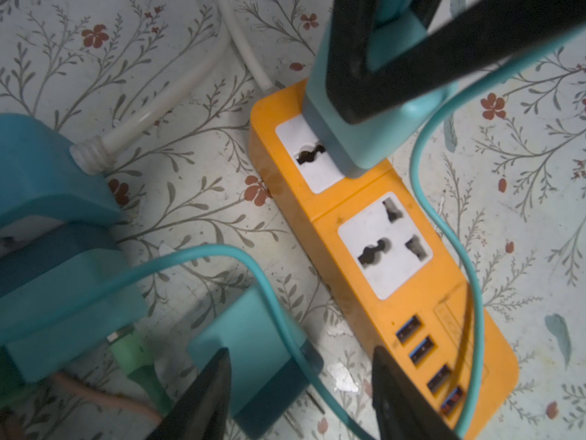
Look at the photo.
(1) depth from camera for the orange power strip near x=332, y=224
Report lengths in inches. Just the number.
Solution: 4.1
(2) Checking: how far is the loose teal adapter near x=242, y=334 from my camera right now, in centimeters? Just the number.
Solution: 10.1
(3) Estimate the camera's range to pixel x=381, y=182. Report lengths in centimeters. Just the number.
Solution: 11.1
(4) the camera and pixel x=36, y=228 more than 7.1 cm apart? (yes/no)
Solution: yes
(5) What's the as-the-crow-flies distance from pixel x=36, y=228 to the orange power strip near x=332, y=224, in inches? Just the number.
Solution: 4.5
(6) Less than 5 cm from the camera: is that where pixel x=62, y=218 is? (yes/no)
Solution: no
